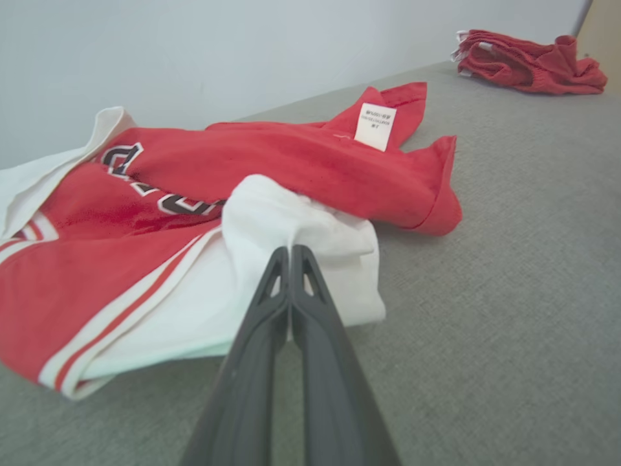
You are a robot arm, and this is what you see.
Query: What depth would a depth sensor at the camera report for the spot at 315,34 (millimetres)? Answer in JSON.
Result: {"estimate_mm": 547}
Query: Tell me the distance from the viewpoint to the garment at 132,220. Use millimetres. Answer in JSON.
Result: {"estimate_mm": 189}
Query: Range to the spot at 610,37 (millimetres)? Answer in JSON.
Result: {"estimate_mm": 980}
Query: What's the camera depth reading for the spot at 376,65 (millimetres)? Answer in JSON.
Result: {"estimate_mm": 662}
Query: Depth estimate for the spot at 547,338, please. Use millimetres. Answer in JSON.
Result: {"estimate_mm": 162}
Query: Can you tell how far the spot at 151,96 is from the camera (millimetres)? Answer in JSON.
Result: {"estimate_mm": 443}
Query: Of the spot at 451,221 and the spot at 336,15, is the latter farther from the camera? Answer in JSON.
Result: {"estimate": true}
